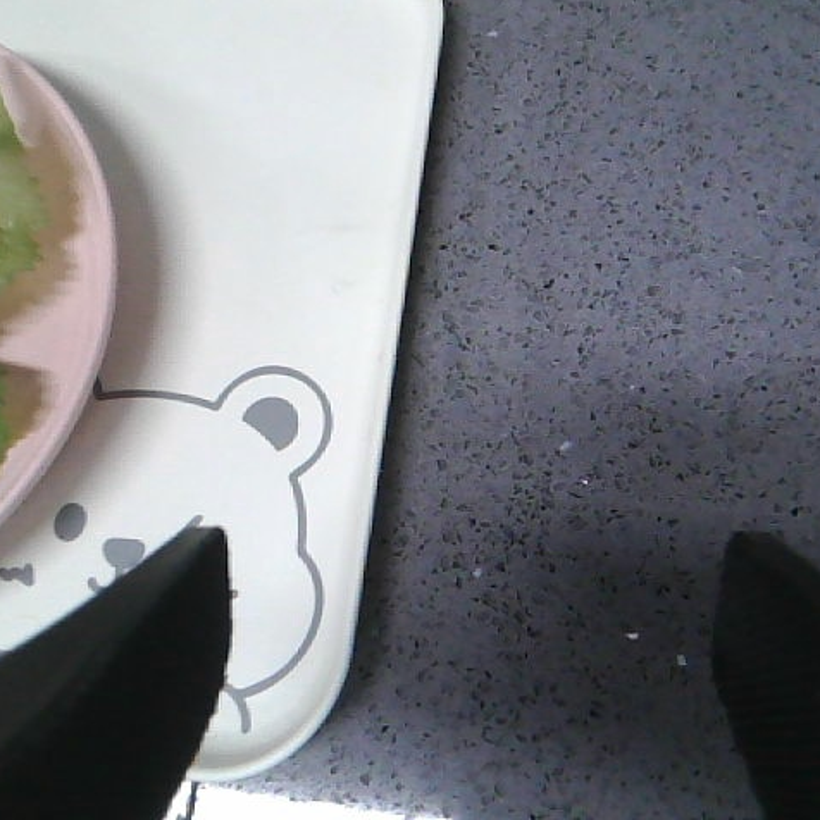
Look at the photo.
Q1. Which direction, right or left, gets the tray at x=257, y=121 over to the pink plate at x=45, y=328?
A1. left

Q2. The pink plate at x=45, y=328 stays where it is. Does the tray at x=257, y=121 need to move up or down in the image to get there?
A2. down

